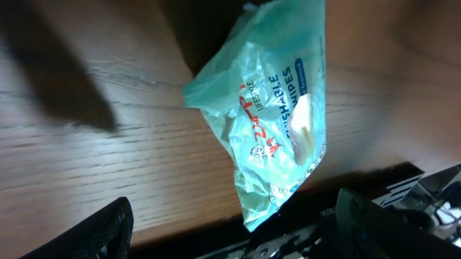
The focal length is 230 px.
What depth does the camera see the teal wipes packet at? Use a full sentence. Answer: The range from the camera to the teal wipes packet is 9.2 centimetres.
Tell me the sideways offset of the teal wipes packet relative to the end effector. Use a full sentence. Answer: The lateral shift required before the jaws line up with the teal wipes packet is 1.1 centimetres to the right.
Would the jaws have to travel up or down in the wrist-cam image to be aimed directly at the teal wipes packet? Use a full sentence. Answer: Per the wrist feed, pointing the jaws at the teal wipes packet needs a move up.
